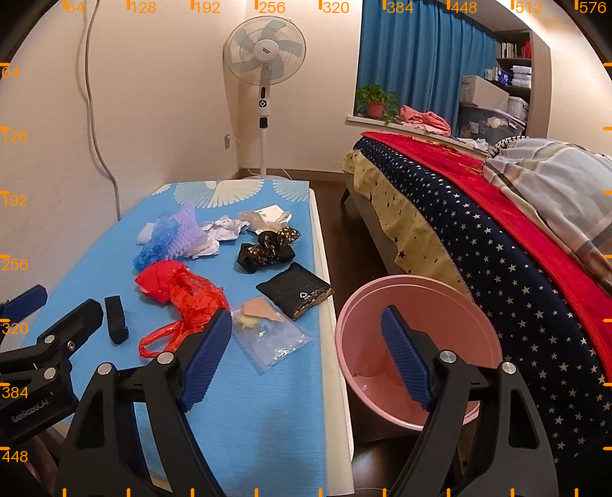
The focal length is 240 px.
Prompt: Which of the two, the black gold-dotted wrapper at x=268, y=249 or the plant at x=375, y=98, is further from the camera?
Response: plant

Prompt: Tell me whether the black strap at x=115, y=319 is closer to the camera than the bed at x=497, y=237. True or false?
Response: true

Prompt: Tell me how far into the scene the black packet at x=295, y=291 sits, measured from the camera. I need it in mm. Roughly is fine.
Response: 303

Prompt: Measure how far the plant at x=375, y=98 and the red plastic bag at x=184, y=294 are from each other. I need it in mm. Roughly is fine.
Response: 1835

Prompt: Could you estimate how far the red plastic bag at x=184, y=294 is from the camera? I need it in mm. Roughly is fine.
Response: 257

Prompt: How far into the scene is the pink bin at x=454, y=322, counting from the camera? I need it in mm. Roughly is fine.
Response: 321

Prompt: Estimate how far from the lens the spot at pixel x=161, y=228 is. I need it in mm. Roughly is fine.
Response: 338

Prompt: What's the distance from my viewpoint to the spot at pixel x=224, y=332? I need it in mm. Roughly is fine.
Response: 102

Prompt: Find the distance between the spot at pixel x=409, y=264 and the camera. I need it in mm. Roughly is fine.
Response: 509

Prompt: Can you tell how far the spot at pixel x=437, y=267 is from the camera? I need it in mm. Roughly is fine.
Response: 404

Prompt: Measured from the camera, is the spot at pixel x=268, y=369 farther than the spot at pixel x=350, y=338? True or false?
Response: false

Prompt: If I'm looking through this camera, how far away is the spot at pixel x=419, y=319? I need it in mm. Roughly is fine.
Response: 365

